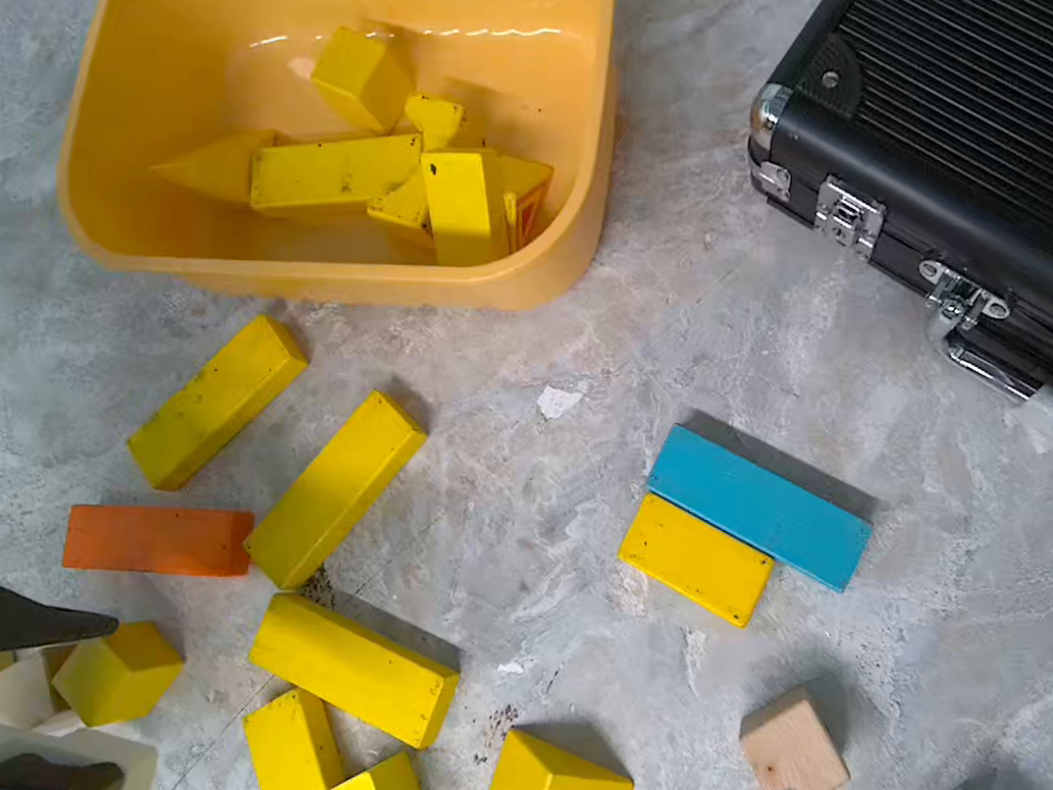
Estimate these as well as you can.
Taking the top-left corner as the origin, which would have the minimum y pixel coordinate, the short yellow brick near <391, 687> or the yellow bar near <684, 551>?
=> The yellow bar
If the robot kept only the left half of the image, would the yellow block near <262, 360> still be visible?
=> Yes
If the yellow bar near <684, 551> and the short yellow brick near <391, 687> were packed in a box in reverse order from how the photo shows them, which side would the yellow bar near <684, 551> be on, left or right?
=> Left
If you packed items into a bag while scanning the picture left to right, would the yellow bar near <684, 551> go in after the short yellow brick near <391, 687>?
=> Yes
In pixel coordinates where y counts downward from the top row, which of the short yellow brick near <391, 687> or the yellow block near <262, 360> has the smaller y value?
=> The yellow block
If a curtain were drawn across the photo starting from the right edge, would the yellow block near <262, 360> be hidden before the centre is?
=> No
